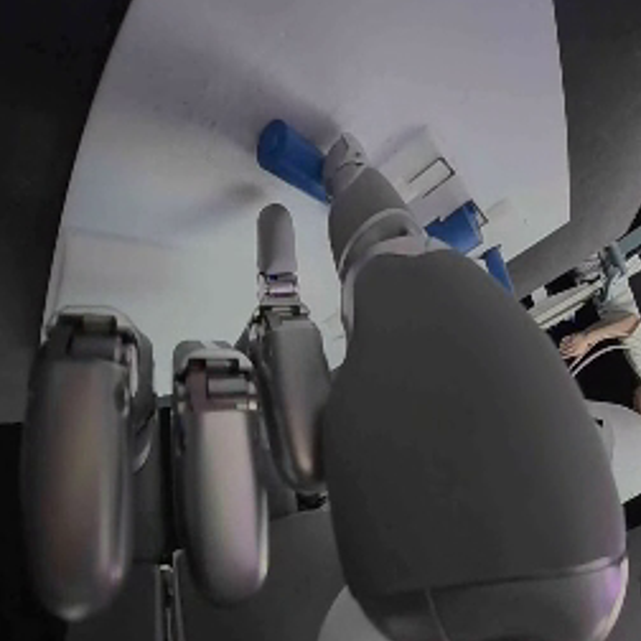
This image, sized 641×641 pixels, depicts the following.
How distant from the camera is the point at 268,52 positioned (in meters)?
0.083

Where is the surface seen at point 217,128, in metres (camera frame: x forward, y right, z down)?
(0.099, -0.033, -0.048)

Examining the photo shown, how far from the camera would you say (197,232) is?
140mm

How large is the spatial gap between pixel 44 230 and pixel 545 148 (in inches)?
9.93

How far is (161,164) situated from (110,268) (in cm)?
5.8

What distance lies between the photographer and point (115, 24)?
0.212 ft

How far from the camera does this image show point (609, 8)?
0.087 m

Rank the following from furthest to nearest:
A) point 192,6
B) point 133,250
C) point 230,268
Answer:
1. point 230,268
2. point 133,250
3. point 192,6

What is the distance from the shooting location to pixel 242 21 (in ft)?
0.238

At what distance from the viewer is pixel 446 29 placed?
8.8cm

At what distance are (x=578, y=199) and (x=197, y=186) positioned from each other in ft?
1.083

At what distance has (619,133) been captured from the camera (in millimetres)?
176

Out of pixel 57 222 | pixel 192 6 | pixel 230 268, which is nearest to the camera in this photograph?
pixel 192 6

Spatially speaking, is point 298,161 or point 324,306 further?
point 324,306

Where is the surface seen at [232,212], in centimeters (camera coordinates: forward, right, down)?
(13.7, -3.7, -3.6)

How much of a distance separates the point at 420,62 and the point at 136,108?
9.0 centimetres

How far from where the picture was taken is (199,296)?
0.607ft

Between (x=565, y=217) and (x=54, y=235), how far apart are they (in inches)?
15.31

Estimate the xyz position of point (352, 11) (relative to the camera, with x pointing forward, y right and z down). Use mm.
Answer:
(78, 8, -68)

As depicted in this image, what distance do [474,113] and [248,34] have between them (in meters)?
0.098

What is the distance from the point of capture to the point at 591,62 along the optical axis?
0.112 m

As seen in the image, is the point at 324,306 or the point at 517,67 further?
the point at 324,306
